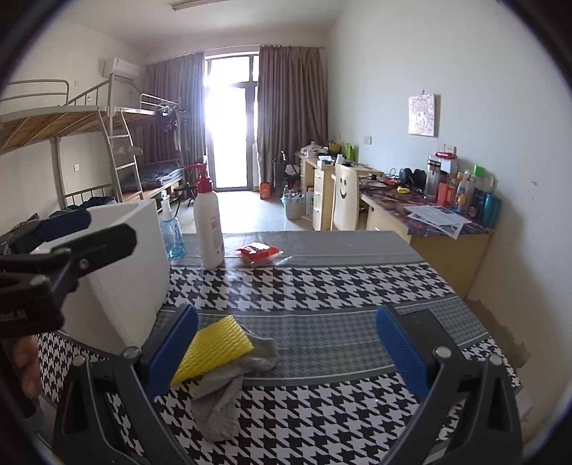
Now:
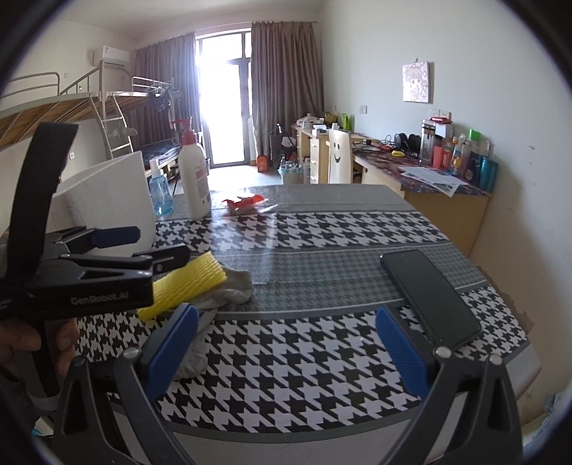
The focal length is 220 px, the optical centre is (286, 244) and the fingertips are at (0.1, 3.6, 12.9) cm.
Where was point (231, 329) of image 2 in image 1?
[259, 395]
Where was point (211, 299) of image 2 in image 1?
[238, 367]
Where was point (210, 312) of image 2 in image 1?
[238, 379]
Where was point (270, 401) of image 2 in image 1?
[299, 457]
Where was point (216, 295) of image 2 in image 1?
[243, 364]
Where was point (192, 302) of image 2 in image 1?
[219, 370]
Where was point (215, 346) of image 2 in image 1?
[245, 411]
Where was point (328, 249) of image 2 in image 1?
[344, 310]
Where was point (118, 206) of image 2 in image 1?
[133, 262]
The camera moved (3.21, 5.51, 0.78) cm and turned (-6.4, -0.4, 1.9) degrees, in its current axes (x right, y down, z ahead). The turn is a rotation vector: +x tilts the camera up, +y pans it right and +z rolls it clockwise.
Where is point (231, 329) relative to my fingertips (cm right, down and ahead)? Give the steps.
Same point in image 1: (259, 395)
Lens distortion: noticeable, but triangulation still works here
Without the rotation = (259, 395) rotated by (6.4, 0.4, -1.9) degrees = (267, 362)
Shift in x = 267 - 231 = 36 px
Pixels from centre = 267 - 286 = -19 px
Depth = (focal length * move right - pixels from centre * move ahead) / shift = (220 * 3.21 - (-19) * 0.78) / 36 = (706.2 - (-14.82)) / 36 = 721.02 / 36 = 20.0 cm
Right of the camera: about -5.5 cm
Down from the camera: about 8.4 cm
From the fingertips = (right, down, depth) - fingertips = (-5.5, 8.4, 20.0) - (0.1, 3.6, 12.9) = (-5.6, 4.8, 7.1) cm
Between the fingers? no
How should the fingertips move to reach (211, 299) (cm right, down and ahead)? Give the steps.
Same point in image 1: (238, 367)
Lens distortion: too large to triangulate
Depth by eye: about 21.9 cm
Right of the camera: about -8.1 cm
Down from the camera: about 5.9 cm
From the fingertips = (right, down, depth) - fingertips = (-8.1, 5.9, 21.9) - (0.1, 3.6, 12.9) = (-8.2, 2.3, 9.0) cm
Between the fingers? no
